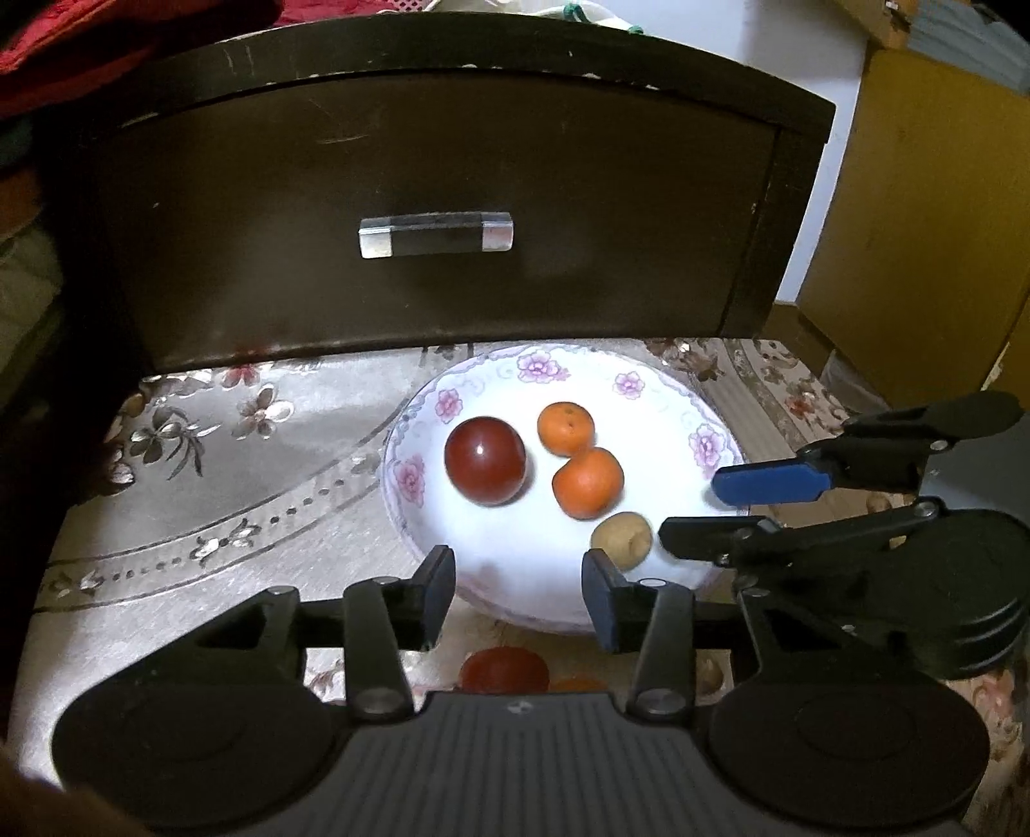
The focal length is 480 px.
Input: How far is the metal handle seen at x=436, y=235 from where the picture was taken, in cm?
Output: 25.5 cm
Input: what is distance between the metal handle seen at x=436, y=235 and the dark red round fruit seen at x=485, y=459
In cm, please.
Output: 13.5 cm
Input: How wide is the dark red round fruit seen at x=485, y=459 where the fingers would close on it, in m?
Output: 0.040 m
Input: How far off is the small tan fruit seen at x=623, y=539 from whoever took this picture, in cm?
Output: 20.5 cm
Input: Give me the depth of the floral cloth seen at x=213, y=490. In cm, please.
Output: 23.4 cm
